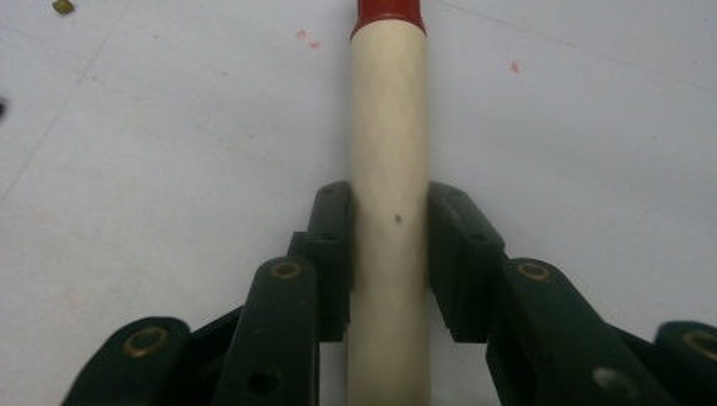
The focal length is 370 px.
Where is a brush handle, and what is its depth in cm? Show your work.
Pixel: (388, 127)
Edge pixels: (354, 203), (425, 203)
Size in pixels = 425 - 354 = 71 px
Physical size ≈ 1.7 cm
Depth = focal length · physical size / size in pixels = 370 · 1.7 / 71 = 8.9 cm
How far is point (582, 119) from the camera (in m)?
0.127
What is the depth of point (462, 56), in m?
0.130
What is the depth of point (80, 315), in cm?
10.2
